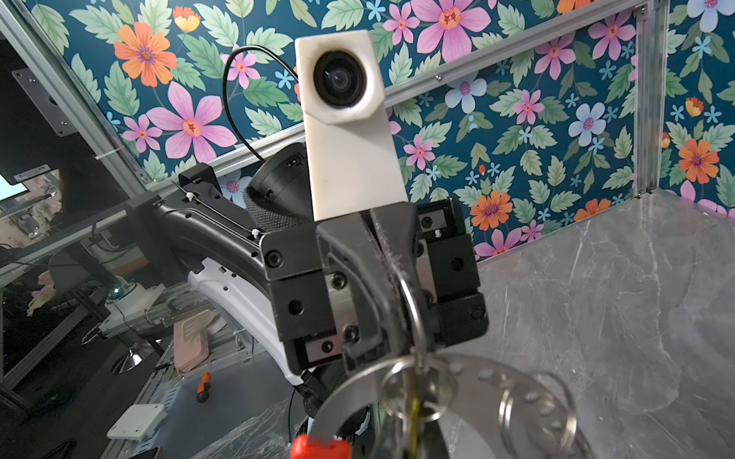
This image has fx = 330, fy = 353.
How far into the scene is the surface at (507, 170), counting from the camera (centimeters)? Roughly is fine. Leave out the unit.
71
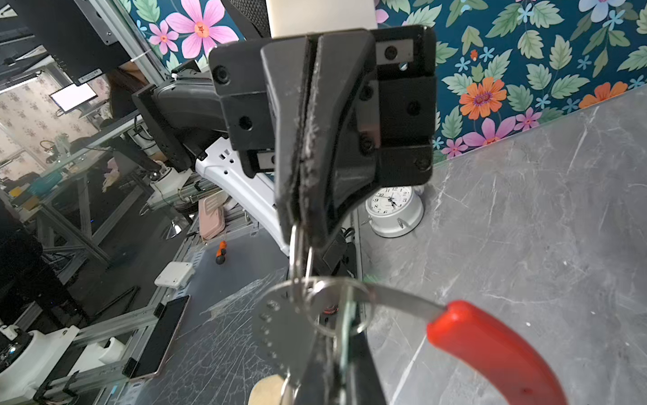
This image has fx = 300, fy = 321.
How far into the scene is the surface at (179, 56), counting from the camera (centimeters)? Roughly is fine. Leave out the unit.
64
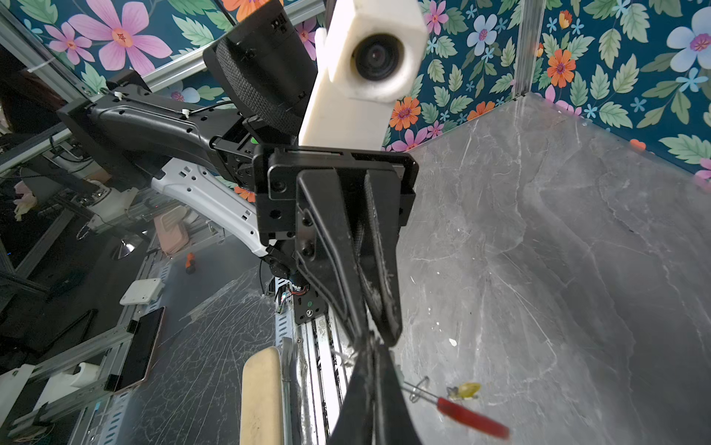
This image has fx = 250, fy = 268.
How far into the scene is the surface at (111, 221), counting from the camera (centimeters)? Roughly is fine. Leave out the unit.
102
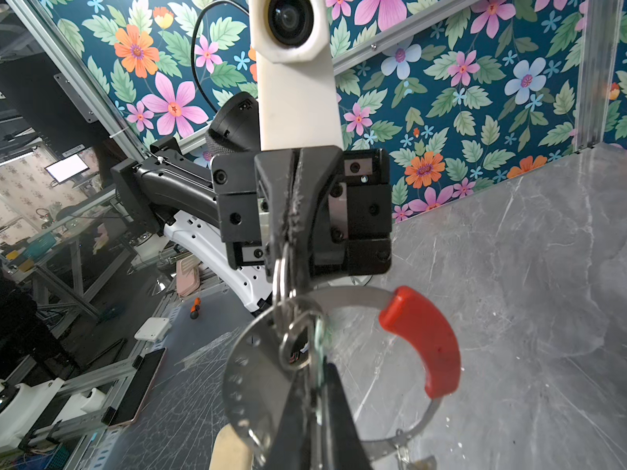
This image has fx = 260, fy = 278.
How far into the scene is the surface at (158, 383), counting from the camera (centimeters)? Roughly is fine. Leave out the unit.
63
